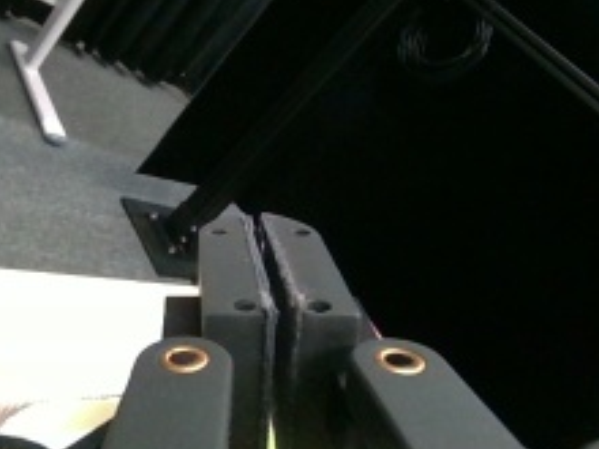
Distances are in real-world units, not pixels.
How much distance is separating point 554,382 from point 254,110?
0.954 m

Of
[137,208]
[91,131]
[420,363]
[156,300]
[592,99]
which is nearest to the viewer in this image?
[420,363]

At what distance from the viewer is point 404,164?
59.93 inches

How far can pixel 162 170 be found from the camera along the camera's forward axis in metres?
1.640

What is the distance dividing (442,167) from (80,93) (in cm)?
136.8

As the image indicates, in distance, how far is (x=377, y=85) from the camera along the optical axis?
1581mm

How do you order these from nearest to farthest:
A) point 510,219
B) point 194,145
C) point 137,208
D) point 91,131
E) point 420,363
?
point 420,363 → point 510,219 → point 194,145 → point 137,208 → point 91,131

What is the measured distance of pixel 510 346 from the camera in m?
1.352

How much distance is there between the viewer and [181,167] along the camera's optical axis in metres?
1.665

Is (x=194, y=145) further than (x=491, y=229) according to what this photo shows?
Yes

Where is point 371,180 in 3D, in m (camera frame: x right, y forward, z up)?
(0.177, 1.568, 0.112)

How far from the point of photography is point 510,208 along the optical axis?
137.7cm

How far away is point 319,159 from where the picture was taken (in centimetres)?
166.0

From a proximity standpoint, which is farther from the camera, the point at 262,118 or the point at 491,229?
the point at 262,118

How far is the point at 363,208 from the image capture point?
157.3 centimetres

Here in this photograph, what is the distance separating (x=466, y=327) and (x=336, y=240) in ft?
1.289

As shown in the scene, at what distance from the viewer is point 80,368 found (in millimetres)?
294

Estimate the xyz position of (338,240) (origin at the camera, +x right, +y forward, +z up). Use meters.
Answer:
(0.097, 1.601, -0.043)

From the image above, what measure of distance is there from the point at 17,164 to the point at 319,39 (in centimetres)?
87.9

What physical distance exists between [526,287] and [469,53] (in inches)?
21.57

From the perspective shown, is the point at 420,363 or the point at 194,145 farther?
the point at 194,145

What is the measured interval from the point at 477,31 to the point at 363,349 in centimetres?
150.4

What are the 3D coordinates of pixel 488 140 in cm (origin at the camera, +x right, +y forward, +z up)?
(41.6, 141.2, 19.0)
